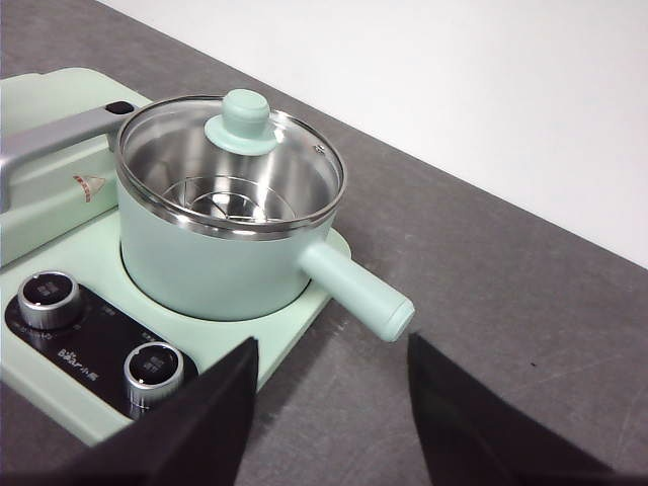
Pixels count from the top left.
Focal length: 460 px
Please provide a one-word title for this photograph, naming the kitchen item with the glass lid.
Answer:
Pot
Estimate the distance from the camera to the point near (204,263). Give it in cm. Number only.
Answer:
28.7
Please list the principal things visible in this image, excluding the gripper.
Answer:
Lidded pot, green appliance with two knobs, dark tabletop
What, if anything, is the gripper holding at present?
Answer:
The gripper is not holding anything.
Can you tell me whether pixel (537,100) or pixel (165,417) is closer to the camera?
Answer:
pixel (165,417)
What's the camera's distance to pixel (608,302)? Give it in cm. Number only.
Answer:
56.5
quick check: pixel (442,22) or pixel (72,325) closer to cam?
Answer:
pixel (72,325)
